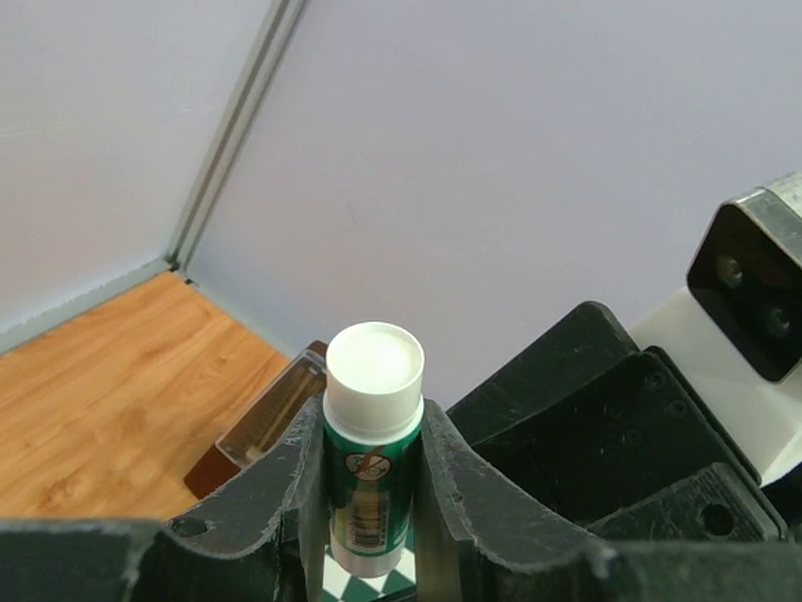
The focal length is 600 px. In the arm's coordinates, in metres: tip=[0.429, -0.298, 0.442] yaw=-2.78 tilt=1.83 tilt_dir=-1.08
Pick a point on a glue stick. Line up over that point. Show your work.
Glue stick: pixel (372, 418)
Where the gripper would land: below the image
Offset right in the image ≈ -0.012 m
Offset up in the image ≈ -0.033 m, after correcting for the viewing angle (in raw pixels, the point is above the landing spot)
Image right, in the arm's axes = (cos(yaw), sin(yaw)) = (cos(-2.78), sin(-2.78)) = (-0.935, -0.354)
Image up, in the arm's axes = (-sin(yaw), cos(yaw)) = (0.354, -0.935)
Move = offset right × image right + offset up × image up = -0.012 × (-0.935, -0.354) + (-0.033) × (0.354, -0.935) = (0.000, 0.035) m
Target = tip + move = (0.429, -0.298) + (0.000, 0.035) = (0.429, -0.263) m
Length of the move = √(0.000² + 0.035²) = 0.035 m
Lined up before moving (within 0.02 m)? 0.035 ≥ 0.02, so no
